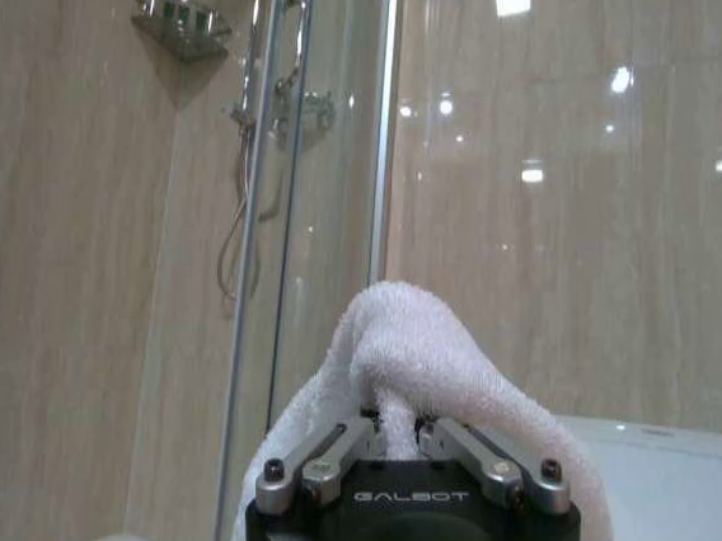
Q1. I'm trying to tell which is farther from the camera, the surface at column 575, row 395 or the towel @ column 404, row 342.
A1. The surface at column 575, row 395

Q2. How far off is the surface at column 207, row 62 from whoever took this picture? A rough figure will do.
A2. 1.57 m

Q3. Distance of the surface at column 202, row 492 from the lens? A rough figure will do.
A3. 1.25 m

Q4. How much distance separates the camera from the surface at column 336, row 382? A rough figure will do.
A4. 0.22 m

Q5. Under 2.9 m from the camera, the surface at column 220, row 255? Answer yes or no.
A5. Yes

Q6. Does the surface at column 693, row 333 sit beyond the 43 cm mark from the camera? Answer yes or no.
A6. Yes

